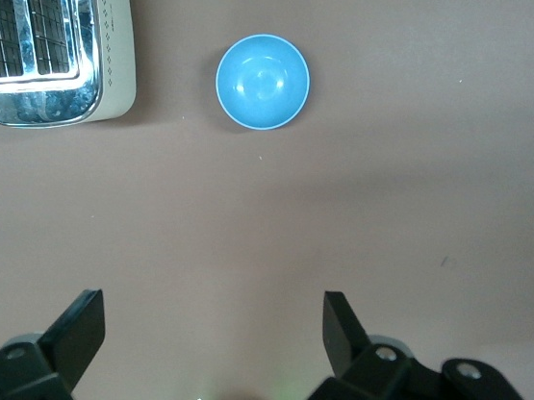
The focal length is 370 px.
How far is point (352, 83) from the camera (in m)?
0.592
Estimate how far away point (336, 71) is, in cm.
58.9
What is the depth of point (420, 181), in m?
0.622
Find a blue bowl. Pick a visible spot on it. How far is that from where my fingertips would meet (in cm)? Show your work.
Where the fingertips would meet: pixel (213, 314), depth ≈ 16.4 cm
Blue bowl: pixel (263, 72), depth ≈ 57.3 cm
Ahead = object depth − fingertip depth = 57.3 − 16.4 = 40.9 cm
Right of the fingertips ≈ 5.1 cm
Down from the fingertips ≈ -21.7 cm
Straight-line distance = √(ahead² + right² + down²) = √(40.9² + 5.1² + (-21.7)²) = 46.6 cm
